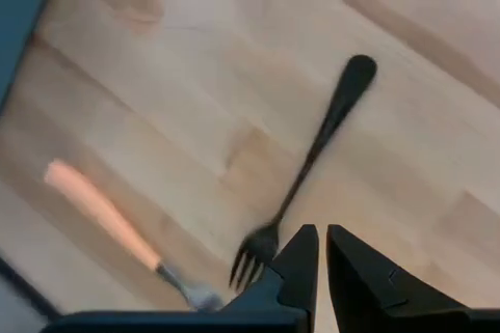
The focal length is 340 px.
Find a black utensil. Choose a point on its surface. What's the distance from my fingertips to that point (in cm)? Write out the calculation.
Where the fingertips would meet: pixel (328, 241), depth ≈ 10.9 cm
Black utensil: pixel (259, 248), depth ≈ 22.5 cm
Forward = object depth − fingertip depth = 22.5 − 10.9 = 11.6 cm
Right of the fingertips ≈ -3.4 cm
Down from the fingertips ≈ 2.4 cm
Total distance = √(forward² + right² + down²) = √(11.6² + (-3.4)² + 2.4²) = 12.3 cm
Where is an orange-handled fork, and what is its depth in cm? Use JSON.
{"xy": [62, 176], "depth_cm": 26.0}
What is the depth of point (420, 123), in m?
0.188
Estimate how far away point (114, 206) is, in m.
0.254
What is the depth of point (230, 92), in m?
0.216
